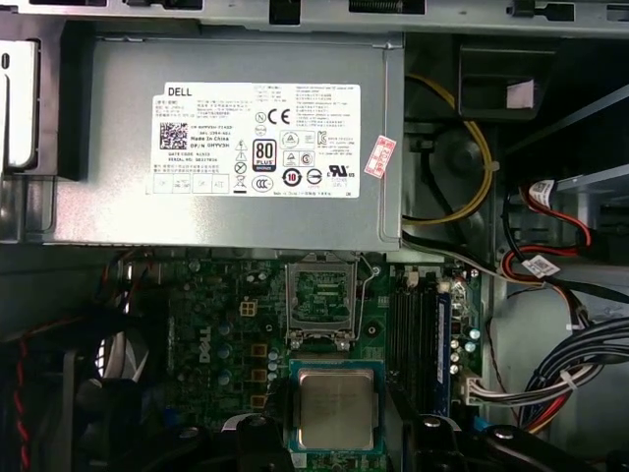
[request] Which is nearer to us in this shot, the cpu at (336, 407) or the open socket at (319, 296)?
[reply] the cpu
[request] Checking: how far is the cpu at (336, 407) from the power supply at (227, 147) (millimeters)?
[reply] 109 mm
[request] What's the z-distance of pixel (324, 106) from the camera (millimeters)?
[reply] 145 mm
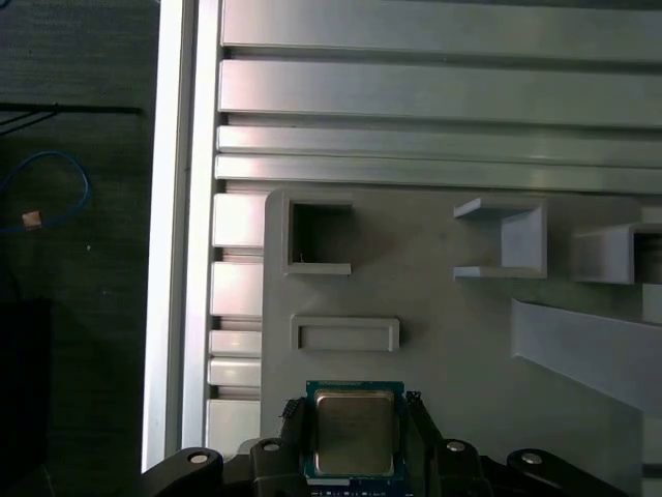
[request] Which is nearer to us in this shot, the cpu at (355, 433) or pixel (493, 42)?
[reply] the cpu at (355, 433)
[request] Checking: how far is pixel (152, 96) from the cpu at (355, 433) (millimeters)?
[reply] 1184 mm
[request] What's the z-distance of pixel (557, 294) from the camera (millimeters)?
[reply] 233 mm
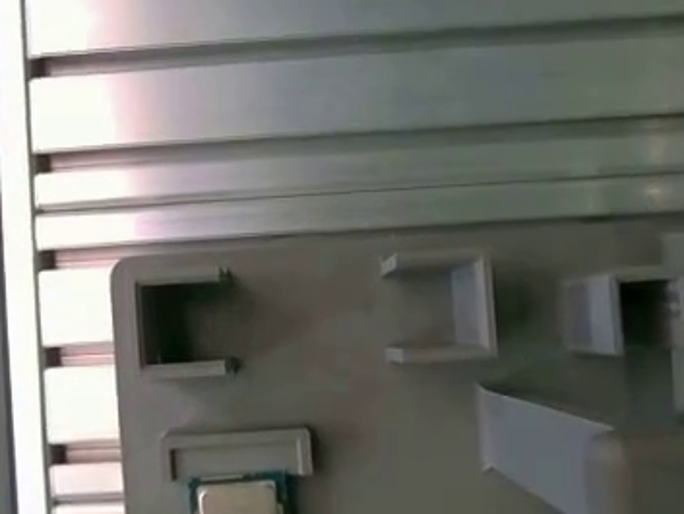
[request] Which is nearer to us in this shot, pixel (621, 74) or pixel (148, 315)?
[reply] pixel (148, 315)
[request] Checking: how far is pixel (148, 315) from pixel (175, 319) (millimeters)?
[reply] 30 mm
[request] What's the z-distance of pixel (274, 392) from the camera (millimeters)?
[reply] 299 mm
